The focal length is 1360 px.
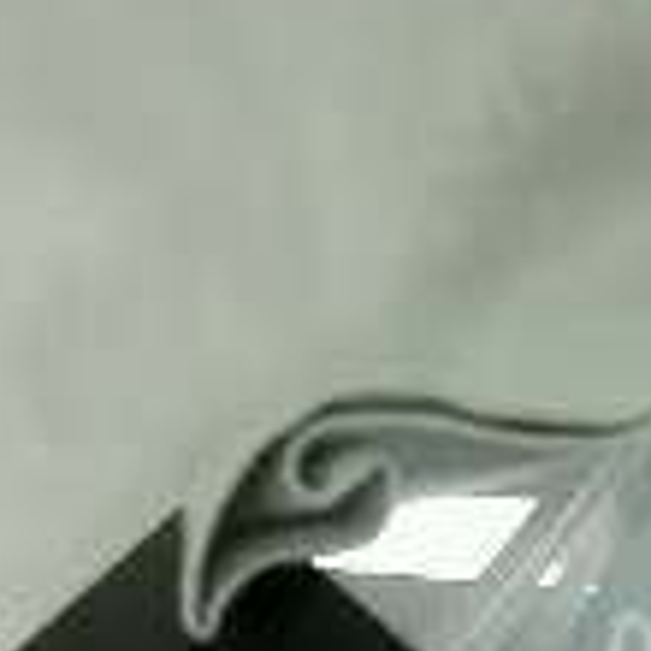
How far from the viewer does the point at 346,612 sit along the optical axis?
6.15 inches

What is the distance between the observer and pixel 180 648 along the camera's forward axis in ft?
0.482

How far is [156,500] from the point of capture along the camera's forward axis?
0.245 m

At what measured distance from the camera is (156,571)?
16.5 centimetres
